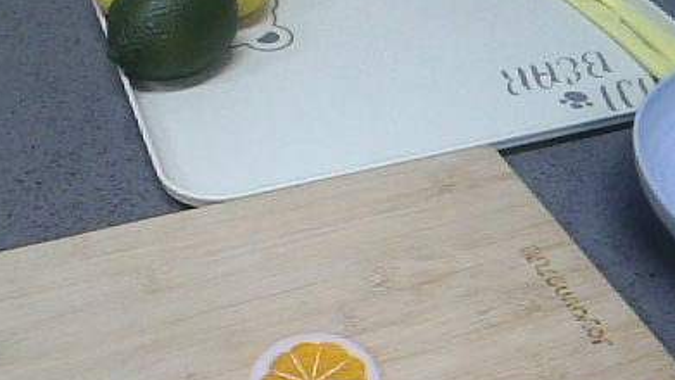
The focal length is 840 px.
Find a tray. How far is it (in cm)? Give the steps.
Pixel: (415, 47)
Opposite edges: (131, 99), (578, 15)
Size in pixels = √((578 − 131)² + (99 − 15)²) = 455 px
Real size ≈ 32.2 cm
Depth = focal length × real size ÷ size in pixels = 840 × 32.2 ÷ 455 = 59.4 cm
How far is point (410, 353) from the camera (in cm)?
37.3
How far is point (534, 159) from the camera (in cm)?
49.9
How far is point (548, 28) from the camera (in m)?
0.599
